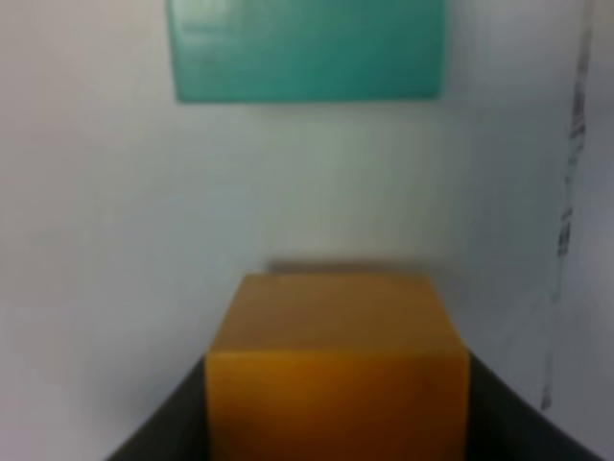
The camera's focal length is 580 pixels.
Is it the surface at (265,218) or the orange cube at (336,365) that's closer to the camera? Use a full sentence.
Of the surface at (265,218) and the orange cube at (336,365), nearest the camera position is the orange cube at (336,365).
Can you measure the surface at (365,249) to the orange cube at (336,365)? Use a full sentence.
The 3D distance between the surface at (365,249) and the orange cube at (336,365) comes to 40 mm.
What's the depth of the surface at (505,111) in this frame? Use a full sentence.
The distance between the lens and the surface at (505,111) is 127 mm.
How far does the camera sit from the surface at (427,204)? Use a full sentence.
From the viewpoint of this photo, the surface at (427,204) is 133 mm away.
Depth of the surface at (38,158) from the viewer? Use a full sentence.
Measured from the camera, the surface at (38,158) is 127 mm away.
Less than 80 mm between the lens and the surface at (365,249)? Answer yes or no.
No.
